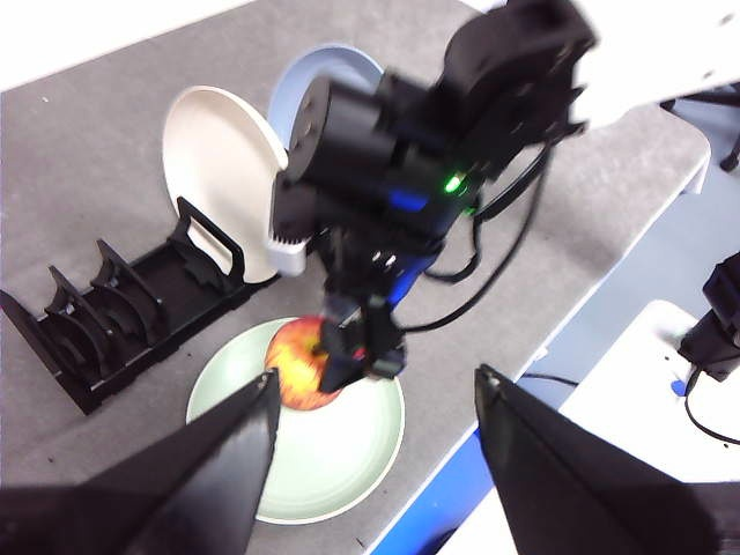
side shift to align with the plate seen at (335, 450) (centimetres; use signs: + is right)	-4
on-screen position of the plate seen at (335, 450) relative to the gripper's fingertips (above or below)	below
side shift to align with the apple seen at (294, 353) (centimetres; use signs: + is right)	-8
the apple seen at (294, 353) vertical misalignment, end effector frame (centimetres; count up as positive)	-16
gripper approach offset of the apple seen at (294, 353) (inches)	12
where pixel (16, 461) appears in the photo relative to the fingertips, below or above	below
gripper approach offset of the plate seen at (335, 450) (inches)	12
